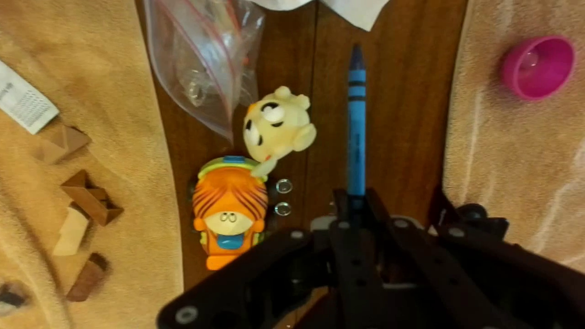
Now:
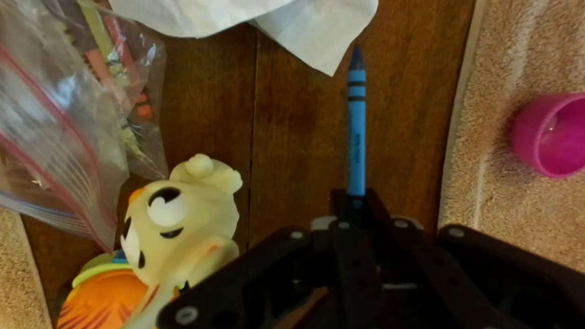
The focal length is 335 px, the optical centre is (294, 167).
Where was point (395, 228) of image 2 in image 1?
on the gripper
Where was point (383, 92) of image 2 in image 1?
[405, 41]
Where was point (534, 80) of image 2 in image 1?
[521, 27]
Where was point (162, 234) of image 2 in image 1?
[271, 126]
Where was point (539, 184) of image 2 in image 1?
[526, 109]
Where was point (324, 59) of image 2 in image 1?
[363, 20]
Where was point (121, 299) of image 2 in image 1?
[232, 183]
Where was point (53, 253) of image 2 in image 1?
[184, 158]
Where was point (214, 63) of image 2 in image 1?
[289, 25]
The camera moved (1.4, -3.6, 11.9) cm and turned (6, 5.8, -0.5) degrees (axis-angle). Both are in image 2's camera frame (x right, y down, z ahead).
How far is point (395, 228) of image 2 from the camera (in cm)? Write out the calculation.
Match in image 1: it moves with the camera, so can't triangulate
Depth by eye ≈ 12.5 cm
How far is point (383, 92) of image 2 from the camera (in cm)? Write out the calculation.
Match in image 1: (405, 41)
Lens distortion: small
With the camera's turn undone = (405, 41) rotated by (-6, -5.8, 0.5) degrees = (366, 83)
Parallax in x = 366 - 383 = -17 px
Pixels from centre = 366 - 294 = 72 px
Depth = (focal length · move right - pixels from centre · move ahead) / parallax = (335 · 1.4 - 72 · 11.9) / (-17) = (469 - 856.8) / (-17) = -387.8 / (-17) = 22.8 cm
